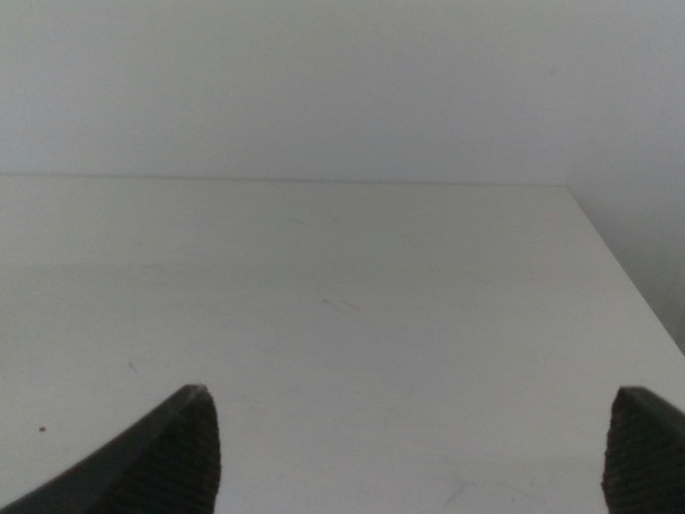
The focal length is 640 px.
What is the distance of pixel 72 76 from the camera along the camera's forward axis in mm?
600

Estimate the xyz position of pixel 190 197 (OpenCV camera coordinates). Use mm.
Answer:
(-141, -55, 609)

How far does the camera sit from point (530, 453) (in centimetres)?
32.6

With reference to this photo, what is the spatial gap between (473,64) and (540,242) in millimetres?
181

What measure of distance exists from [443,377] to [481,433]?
0.162 feet

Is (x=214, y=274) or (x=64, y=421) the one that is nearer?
(x=64, y=421)

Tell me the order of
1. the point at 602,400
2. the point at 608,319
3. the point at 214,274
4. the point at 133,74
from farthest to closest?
the point at 133,74 → the point at 214,274 → the point at 608,319 → the point at 602,400

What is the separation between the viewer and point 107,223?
1.833ft

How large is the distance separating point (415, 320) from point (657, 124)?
365 millimetres

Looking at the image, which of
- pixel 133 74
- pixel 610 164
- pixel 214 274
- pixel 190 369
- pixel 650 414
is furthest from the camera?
pixel 610 164

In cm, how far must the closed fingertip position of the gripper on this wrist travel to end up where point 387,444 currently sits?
22.3

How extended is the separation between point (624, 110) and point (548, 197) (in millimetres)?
111

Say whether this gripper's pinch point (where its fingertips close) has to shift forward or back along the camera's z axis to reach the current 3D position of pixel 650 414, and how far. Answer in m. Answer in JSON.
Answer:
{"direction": "back", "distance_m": 0.019}

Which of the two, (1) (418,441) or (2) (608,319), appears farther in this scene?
(2) (608,319)

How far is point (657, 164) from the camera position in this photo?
0.64 metres

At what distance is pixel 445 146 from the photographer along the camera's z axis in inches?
24.92

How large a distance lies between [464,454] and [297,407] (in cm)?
9.4

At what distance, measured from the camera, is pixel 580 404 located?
14.14 inches

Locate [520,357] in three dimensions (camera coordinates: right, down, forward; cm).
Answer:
(11.1, 6.3, 39.8)

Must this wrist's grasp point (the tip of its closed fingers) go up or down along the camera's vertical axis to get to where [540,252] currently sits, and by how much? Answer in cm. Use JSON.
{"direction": "up", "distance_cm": 3.7}

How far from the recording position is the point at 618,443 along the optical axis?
0.359ft

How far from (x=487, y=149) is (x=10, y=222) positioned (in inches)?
17.16

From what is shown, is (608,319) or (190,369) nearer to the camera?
(190,369)

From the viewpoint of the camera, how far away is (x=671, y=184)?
25.74 inches

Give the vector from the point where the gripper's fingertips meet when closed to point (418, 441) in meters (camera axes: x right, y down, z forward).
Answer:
(0.027, 0.064, 0.216)

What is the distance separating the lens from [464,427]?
34.3 centimetres

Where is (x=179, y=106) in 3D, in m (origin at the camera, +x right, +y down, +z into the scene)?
(-0.152, -0.140, 0.611)
